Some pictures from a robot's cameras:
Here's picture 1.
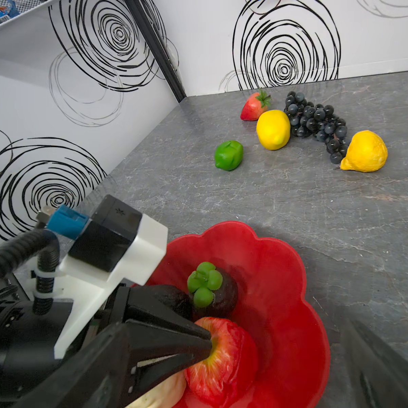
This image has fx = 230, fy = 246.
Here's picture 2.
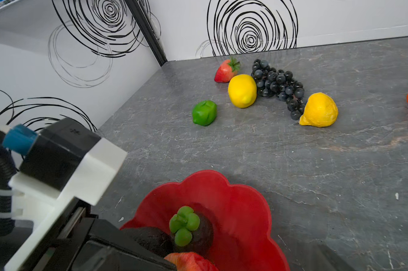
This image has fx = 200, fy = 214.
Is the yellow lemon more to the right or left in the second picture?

right

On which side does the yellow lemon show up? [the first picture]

right

